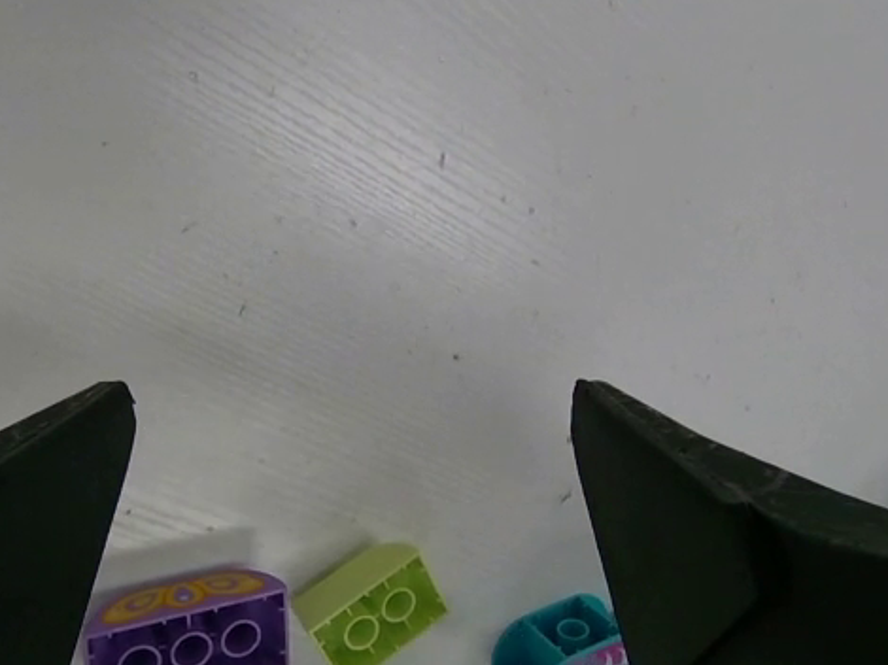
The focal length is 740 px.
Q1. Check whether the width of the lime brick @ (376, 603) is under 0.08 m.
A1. yes

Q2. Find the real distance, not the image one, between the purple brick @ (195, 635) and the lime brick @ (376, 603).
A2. ~0.063 m

